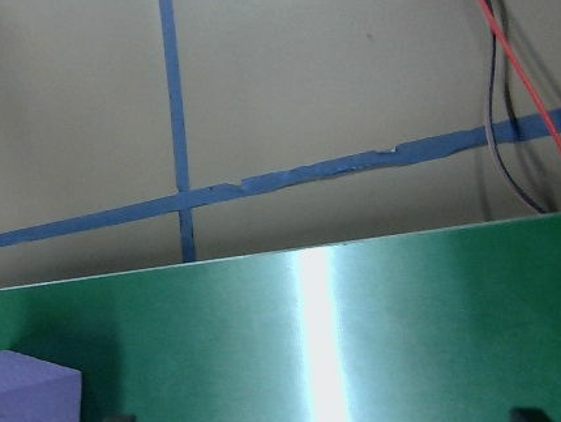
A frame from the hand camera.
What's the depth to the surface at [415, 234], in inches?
7.9 in.
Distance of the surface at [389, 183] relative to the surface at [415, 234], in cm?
8.3 cm.
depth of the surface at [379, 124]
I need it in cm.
28.5 cm.
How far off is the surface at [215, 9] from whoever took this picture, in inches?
13.5 in.
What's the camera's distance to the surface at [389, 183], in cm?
28.1 cm.
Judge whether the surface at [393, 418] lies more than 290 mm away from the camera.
Nope.
